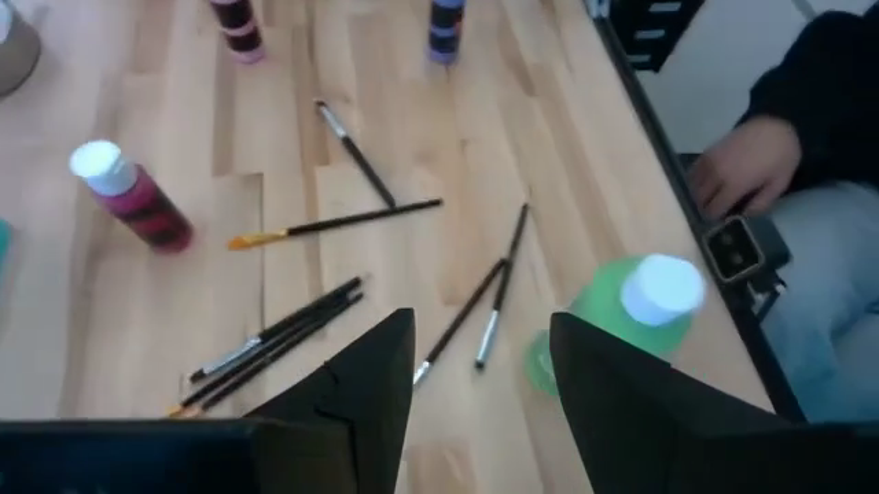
**If this photo were cut into a left photo and a right photo, which one, left or right, would the green bottle at column 642, row 297 mostly be missing from?
(A) left (B) right**
(A) left

**If a photographer sorted just the untouched red bottle at column 129, row 194 and the green bottle at column 642, row 297 into near and far layers, would the green bottle at column 642, row 297 go in the foreground or the background?
(A) the background (B) the foreground**
(B) the foreground

**If you subtract the horizontal image position of the untouched red bottle at column 129, row 194 from that of the green bottle at column 642, row 297, measured from the left edge, is the result positive?
(A) no (B) yes**
(B) yes

**If depth keying removed only the more distant of the untouched red bottle at column 129, row 194 and the green bottle at column 642, row 297, would the green bottle at column 642, row 297 stay in the picture?
(A) no (B) yes**
(B) yes

**Working up from the photo's lower edge, would the untouched red bottle at column 129, row 194 be met sooner than the green bottle at column 642, row 297?
(A) no (B) yes**
(A) no

**Scanning the camera image from right to left, does the untouched red bottle at column 129, row 194 show up earlier than the gripper?
(A) no (B) yes**
(A) no

